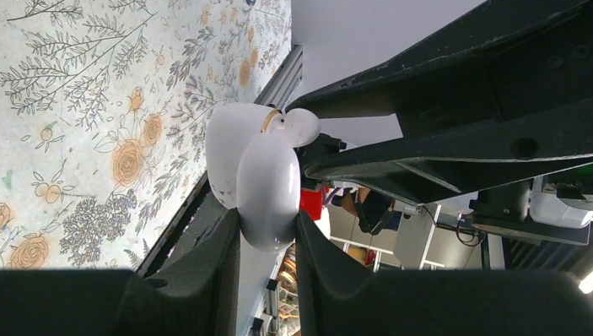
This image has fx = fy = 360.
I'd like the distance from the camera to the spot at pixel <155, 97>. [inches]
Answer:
About 12.9 in.
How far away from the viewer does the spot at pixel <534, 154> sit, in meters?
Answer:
About 0.131 m.
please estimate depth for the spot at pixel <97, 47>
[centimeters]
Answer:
About 24.9 cm.
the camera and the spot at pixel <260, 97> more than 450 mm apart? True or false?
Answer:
True.
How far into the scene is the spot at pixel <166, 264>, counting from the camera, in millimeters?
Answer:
About 408 mm.
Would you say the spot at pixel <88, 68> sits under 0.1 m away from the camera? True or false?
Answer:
False.
